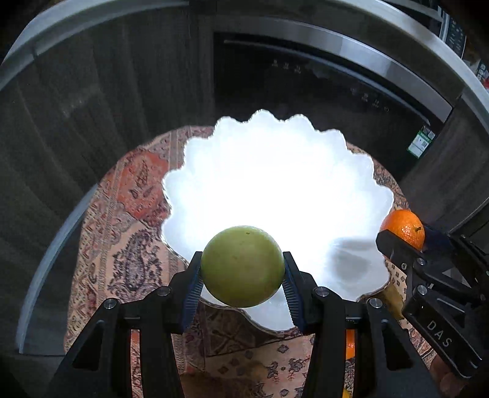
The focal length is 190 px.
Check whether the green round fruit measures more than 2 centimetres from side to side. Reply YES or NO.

YES

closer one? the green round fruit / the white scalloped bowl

That's the green round fruit.

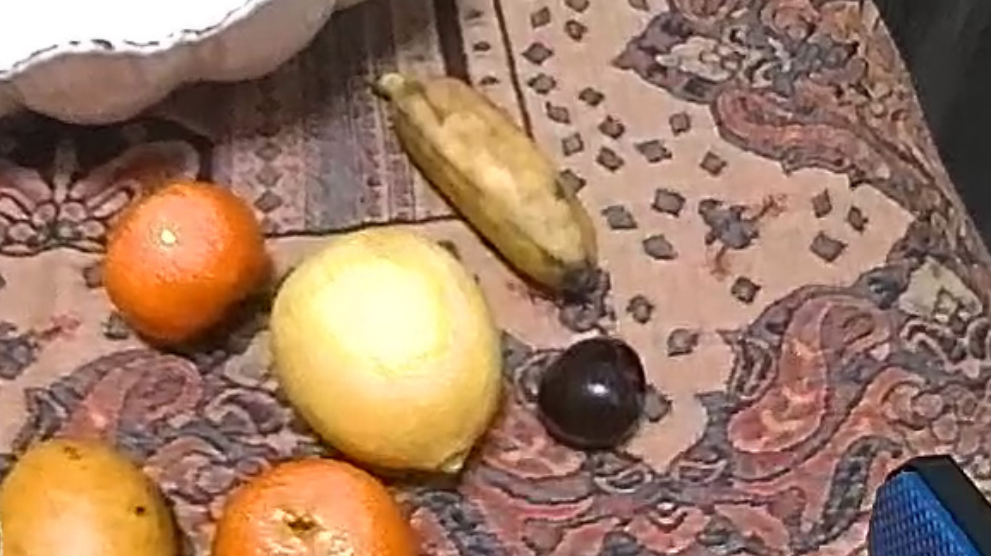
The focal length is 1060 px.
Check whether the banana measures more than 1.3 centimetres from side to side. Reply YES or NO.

YES

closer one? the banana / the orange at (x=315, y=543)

That's the orange.

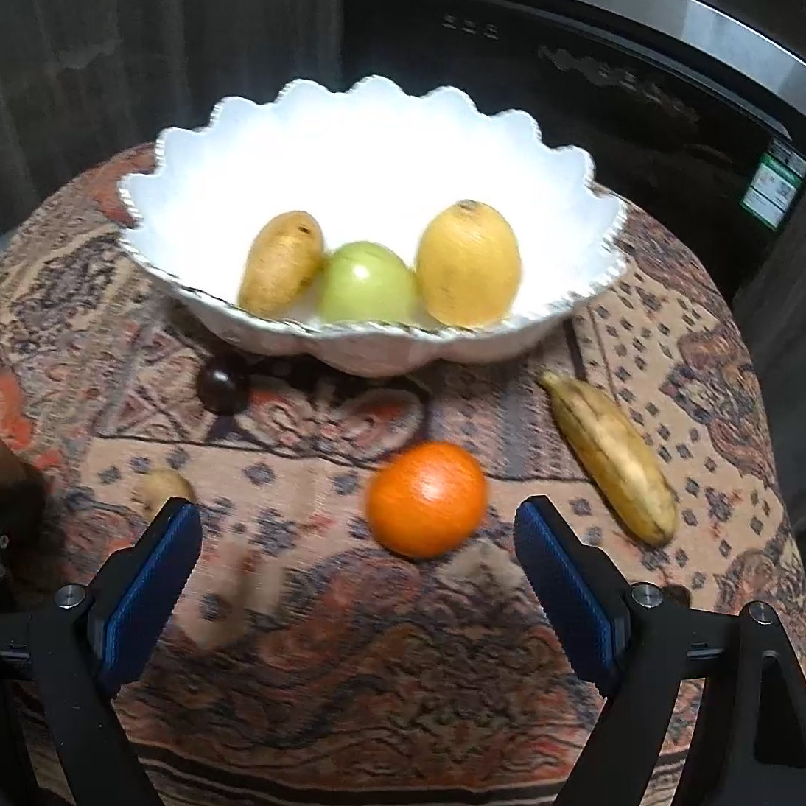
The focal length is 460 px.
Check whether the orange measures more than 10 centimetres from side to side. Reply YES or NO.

NO

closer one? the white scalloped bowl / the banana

That's the banana.

